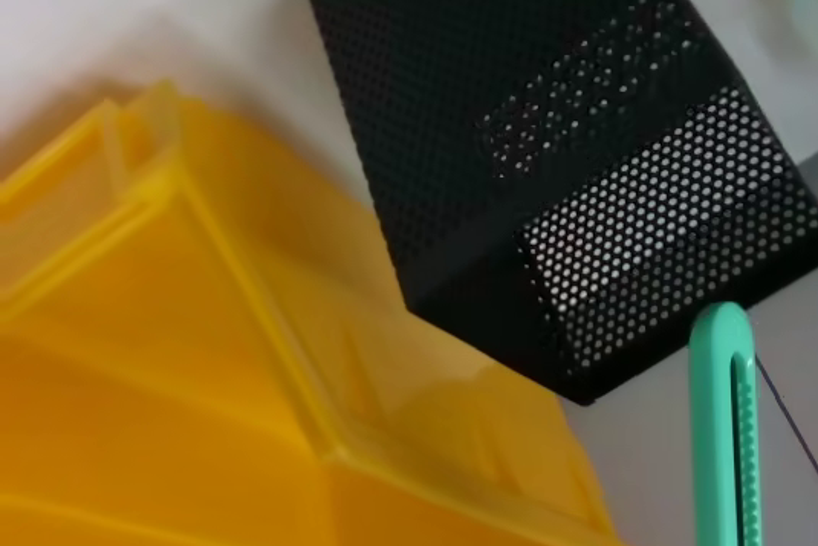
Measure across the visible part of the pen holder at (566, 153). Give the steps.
Real size ≈ 6.9 cm
Edge pixels: (379, 219), (700, 17)
Apparent size = √((700 - 379)² + (219 - 17)²) = 379 px
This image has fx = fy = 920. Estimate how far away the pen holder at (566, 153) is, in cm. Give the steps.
Distance = focal length · real size / apparent size = 920 · 6.9 / 379 = 16.7 cm
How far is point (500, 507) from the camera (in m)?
0.238
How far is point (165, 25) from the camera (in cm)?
23.2
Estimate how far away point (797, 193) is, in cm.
20.9
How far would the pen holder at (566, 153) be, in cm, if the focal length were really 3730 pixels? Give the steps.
Distance = focal length · real size / apparent size = 3730 · 6.9 / 379 = 67.9 cm
